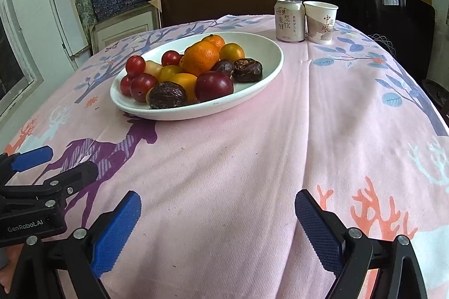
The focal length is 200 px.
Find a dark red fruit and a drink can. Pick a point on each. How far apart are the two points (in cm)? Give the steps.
Dark red fruit: pixel (213, 84), depth ≈ 19.2 cm
Drink can: pixel (289, 10), depth ≈ 30.7 cm
Difference across the image ≈ 23.9 cm
Depth difference = 30.7 − 19.2 = 11.5 cm
Total distance = √(difference across the image² + depth difference²) = √(23.9² + 11.5²) = 26.5 cm
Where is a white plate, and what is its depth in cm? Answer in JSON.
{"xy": [259, 48], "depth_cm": 29.7}
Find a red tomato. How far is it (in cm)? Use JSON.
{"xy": [136, 65], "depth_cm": 23.6}
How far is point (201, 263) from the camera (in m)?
0.117
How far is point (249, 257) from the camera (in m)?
0.115
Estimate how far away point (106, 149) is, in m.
0.216
